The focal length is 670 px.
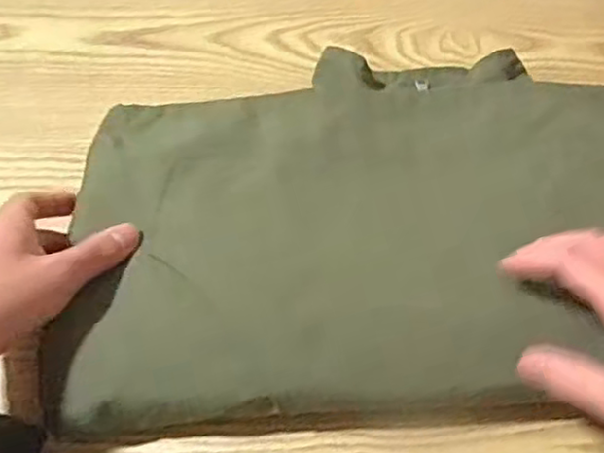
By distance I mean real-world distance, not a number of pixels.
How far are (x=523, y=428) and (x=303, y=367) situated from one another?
0.141 meters

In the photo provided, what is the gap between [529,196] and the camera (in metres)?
0.432

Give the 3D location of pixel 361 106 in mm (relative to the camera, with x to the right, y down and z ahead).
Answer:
(45, -91, 504)

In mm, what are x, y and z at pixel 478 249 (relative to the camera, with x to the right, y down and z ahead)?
(111, 15, 415)

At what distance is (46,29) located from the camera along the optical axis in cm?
60.9

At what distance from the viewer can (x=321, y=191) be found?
0.456 m

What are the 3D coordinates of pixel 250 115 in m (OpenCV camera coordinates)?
(-0.037, -0.082, 0.505)

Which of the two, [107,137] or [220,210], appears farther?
[107,137]

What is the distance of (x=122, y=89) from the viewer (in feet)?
1.835

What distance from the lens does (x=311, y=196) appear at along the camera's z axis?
45.3 cm

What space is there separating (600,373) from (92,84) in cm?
43.7

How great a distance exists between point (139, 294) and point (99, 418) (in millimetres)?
70

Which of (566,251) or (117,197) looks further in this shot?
(117,197)

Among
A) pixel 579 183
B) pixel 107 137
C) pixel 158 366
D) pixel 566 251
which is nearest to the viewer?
pixel 566 251

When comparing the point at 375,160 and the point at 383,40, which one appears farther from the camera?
the point at 383,40

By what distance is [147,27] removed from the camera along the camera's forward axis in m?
0.604

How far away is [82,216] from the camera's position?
0.464m

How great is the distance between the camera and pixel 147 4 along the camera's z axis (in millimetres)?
622

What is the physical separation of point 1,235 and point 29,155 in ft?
0.516

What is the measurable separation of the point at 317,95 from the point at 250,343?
211mm

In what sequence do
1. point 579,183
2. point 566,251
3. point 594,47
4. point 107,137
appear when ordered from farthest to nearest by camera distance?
point 594,47 → point 107,137 → point 579,183 → point 566,251

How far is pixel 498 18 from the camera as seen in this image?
577 millimetres

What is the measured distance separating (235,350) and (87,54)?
12.62 inches
